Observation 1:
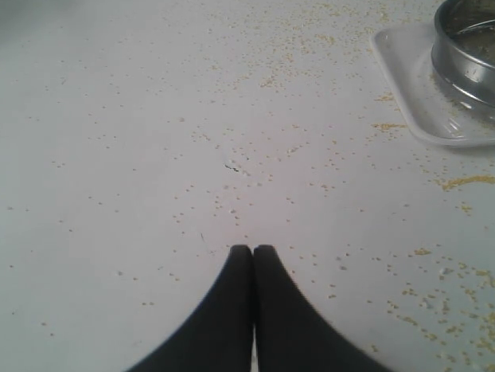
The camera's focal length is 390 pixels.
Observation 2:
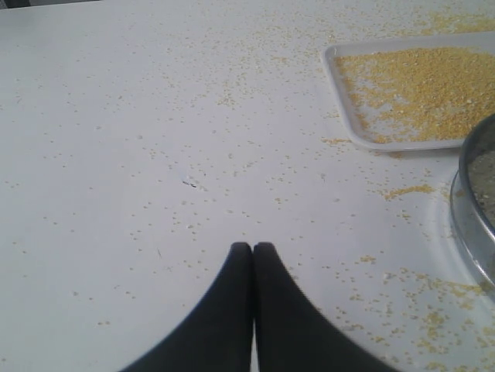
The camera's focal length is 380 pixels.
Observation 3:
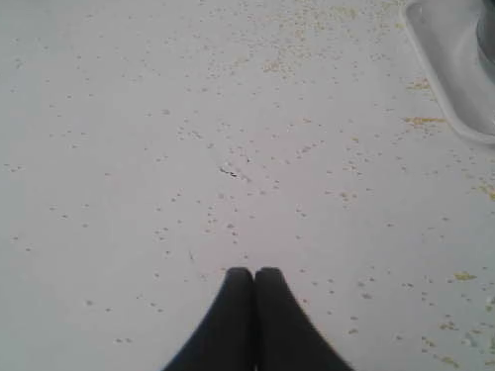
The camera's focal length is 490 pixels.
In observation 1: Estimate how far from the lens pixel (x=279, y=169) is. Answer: approximately 31.9 cm
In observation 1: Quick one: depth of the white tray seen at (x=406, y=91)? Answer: approximately 36.5 cm
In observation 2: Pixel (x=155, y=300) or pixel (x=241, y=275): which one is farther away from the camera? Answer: pixel (x=155, y=300)
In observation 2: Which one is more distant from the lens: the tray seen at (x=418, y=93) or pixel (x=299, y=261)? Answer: the tray seen at (x=418, y=93)
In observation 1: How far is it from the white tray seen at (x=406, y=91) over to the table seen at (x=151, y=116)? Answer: approximately 24.4 cm
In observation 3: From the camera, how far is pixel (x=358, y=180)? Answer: approximately 31.0 cm
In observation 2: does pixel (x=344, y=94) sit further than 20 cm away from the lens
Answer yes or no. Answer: yes
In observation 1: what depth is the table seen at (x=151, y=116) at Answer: approximately 38.5 cm
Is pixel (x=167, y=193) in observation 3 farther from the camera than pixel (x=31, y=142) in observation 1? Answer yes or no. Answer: no
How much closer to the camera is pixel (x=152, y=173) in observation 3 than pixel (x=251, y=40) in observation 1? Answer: 13.6 cm
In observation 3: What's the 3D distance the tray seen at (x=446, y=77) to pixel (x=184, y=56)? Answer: approximately 21.8 cm
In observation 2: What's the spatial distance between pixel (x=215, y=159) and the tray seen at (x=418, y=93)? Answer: approximately 22.0 cm
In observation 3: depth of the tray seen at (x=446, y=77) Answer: approximately 36.7 cm
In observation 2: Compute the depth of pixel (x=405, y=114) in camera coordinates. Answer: approximately 37.0 cm
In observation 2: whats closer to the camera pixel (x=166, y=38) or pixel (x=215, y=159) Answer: pixel (x=215, y=159)
